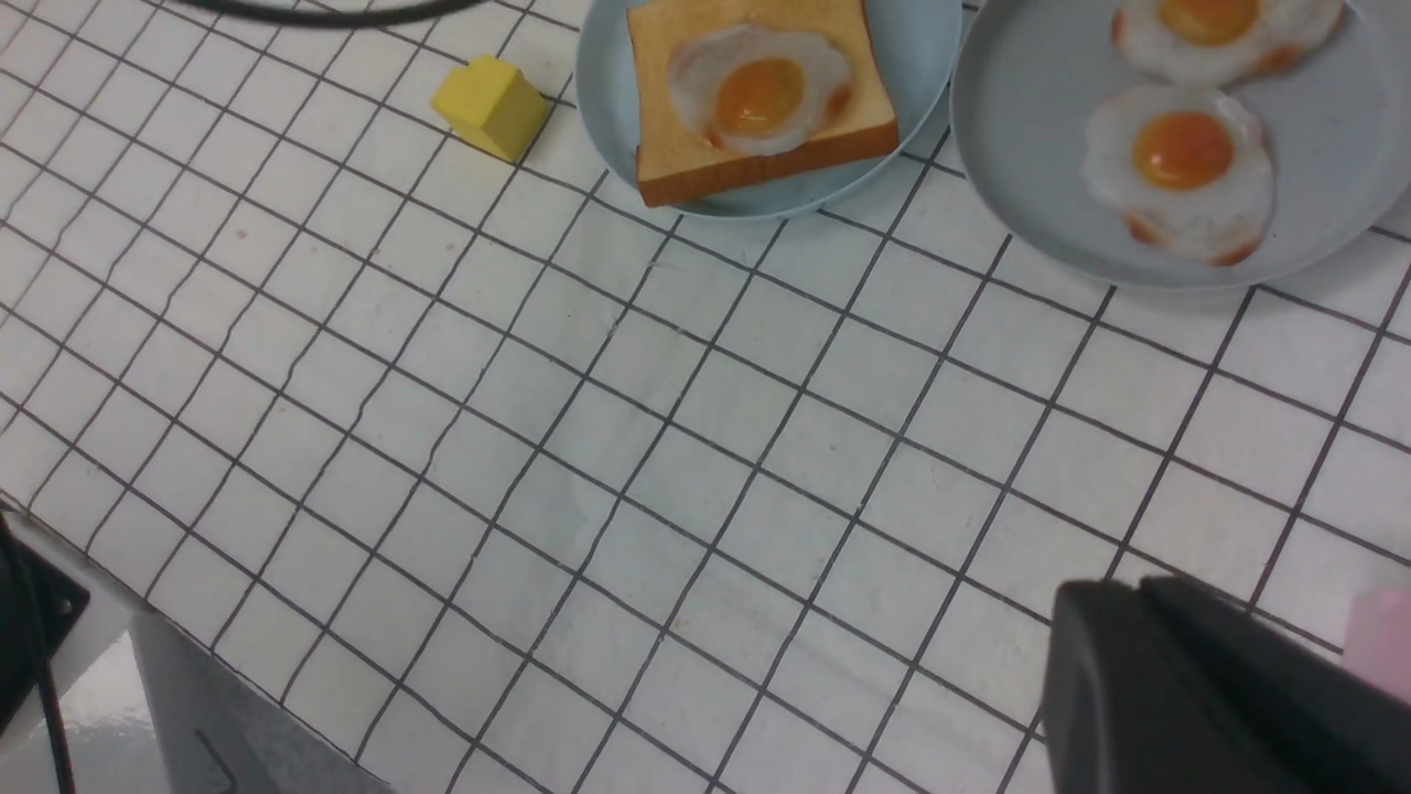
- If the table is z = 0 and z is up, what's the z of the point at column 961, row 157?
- roughly 20 mm
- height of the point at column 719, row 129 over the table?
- roughly 35 mm
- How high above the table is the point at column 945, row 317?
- roughly 0 mm
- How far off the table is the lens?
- roughly 412 mm
